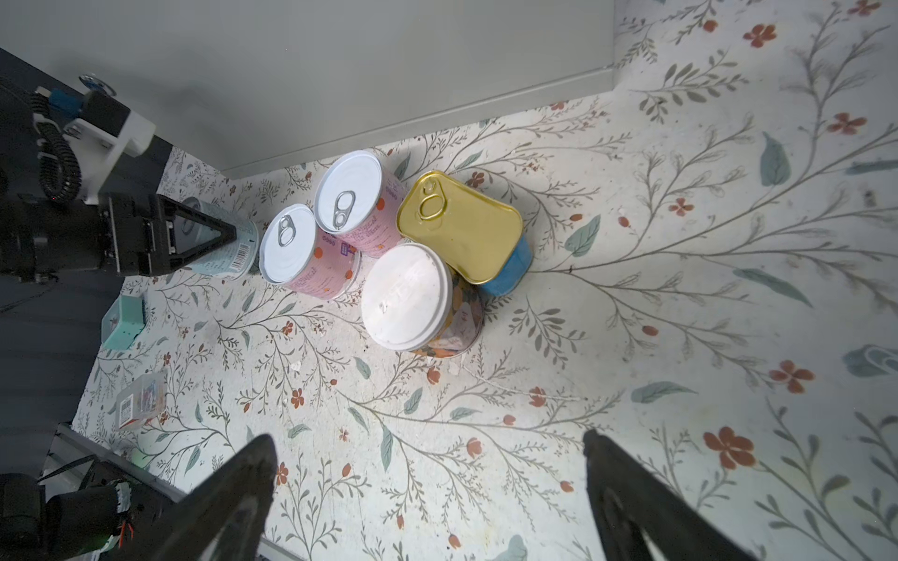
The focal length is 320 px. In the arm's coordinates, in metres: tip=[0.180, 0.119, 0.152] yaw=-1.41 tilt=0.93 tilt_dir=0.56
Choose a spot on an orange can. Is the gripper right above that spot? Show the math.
Orange can: pixel (406, 296)
Spot straight below the gripper: (527, 423)
Error right in the picture ≈ -0.051 m
Error up in the picture ≈ 0.071 m
Picture right, in the arm's axes = (cos(yaw), sin(yaw)) = (cos(-1.41), sin(-1.41)) = (0.160, -0.987)
Picture up, in the arm's axes = (-sin(yaw), cos(yaw)) = (0.987, 0.160)
Move = error right * picture right + error up * picture up = -0.051 * (0.160, -0.987) + 0.071 * (0.987, 0.160) = (0.062, 0.062) m
New position = tip + move = (0.180, 0.119) + (0.062, 0.062) = (0.242, 0.181) m
Length of the move = sqrt(0.062^2 + 0.062^2) = 0.088 m
Lined up (within 0.02 m)? 0.088 >= 0.02, so no
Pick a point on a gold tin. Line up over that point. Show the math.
Gold tin: pixel (462, 223)
Spot straight below the gripper: (527, 423)
Error right in the picture ≈ -0.021 m
Error up in the picture ≈ 0.124 m
Picture right, in the arm's axes = (cos(yaw), sin(yaw)) = (cos(-1.41), sin(-1.41)) = (0.160, -0.987)
Picture up, in the arm's axes = (-sin(yaw), cos(yaw)) = (0.987, 0.160)
Move = error right * picture right + error up * picture up = -0.021 * (0.160, -0.987) + 0.124 * (0.987, 0.160) = (0.119, 0.041) m
New position = tip + move = (0.180, 0.119) + (0.119, 0.041) = (0.299, 0.160) m
Length of the move = sqrt(0.119^2 + 0.041^2) = 0.126 m
Lined up before moving (within 0.02 m)? 0.126 >= 0.02, so no
